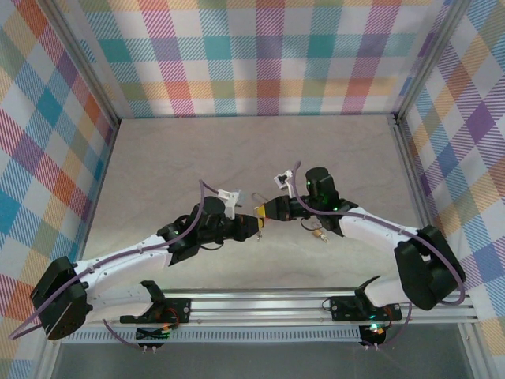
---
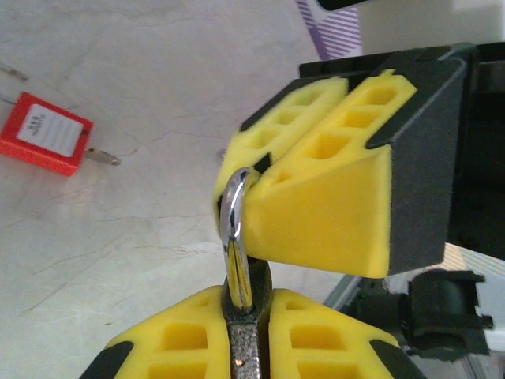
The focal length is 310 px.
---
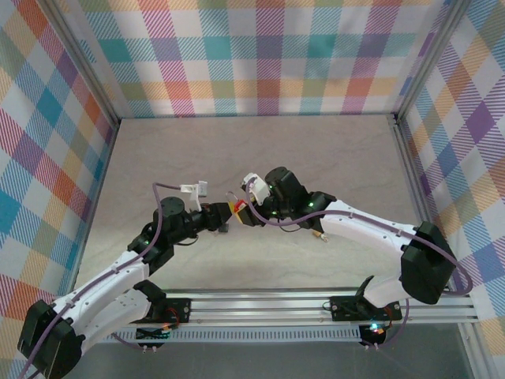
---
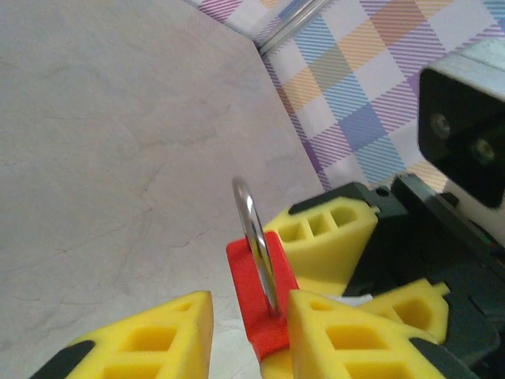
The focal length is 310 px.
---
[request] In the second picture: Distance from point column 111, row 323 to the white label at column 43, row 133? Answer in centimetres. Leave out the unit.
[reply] 13.3
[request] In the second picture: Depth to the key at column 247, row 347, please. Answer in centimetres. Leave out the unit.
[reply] 6.9
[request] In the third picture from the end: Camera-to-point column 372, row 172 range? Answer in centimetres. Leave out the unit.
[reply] 6.5
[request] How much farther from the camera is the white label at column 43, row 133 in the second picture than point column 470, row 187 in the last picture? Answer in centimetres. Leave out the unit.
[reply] 8.7
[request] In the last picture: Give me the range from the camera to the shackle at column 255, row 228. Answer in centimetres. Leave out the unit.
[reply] 9.3
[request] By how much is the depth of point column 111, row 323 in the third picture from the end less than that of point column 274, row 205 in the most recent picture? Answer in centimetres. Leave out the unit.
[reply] 30.6
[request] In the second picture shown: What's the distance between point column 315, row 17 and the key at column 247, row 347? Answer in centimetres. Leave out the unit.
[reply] 72.8
